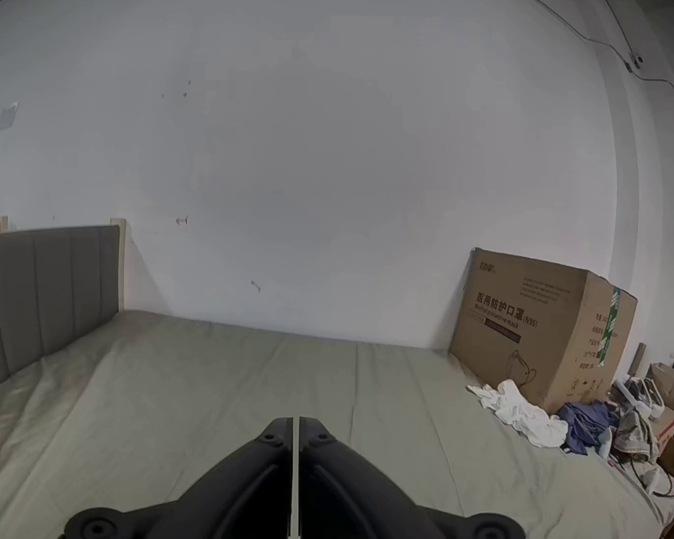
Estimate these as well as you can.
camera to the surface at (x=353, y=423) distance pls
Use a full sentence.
The depth of the surface at (x=353, y=423) is 57.3 centimeters.
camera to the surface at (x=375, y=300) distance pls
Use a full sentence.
The depth of the surface at (x=375, y=300) is 116.9 centimeters.
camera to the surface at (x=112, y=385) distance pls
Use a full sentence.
The depth of the surface at (x=112, y=385) is 46.5 centimeters.
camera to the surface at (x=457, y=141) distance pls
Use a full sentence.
The depth of the surface at (x=457, y=141) is 113.7 centimeters.
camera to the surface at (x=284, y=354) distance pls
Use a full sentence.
The depth of the surface at (x=284, y=354) is 87.6 centimeters.
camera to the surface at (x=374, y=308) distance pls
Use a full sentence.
The depth of the surface at (x=374, y=308) is 117.3 centimeters.
